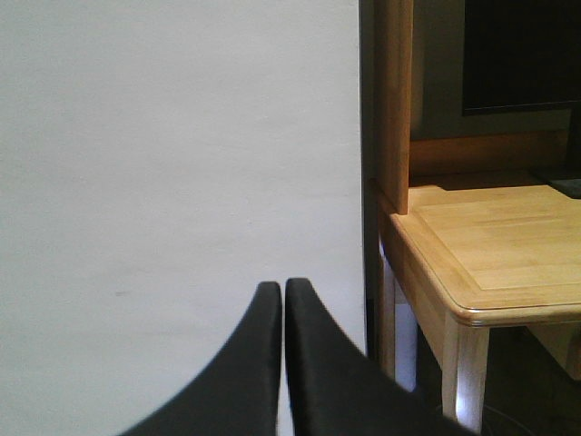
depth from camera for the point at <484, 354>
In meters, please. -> 0.54 meters
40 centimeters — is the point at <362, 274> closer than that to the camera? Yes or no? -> no
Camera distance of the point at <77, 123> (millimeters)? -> 750 millimeters
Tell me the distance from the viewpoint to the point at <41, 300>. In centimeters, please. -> 87 centimeters
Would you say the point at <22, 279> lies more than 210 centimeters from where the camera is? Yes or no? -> no
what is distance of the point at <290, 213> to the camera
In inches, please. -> 32 inches
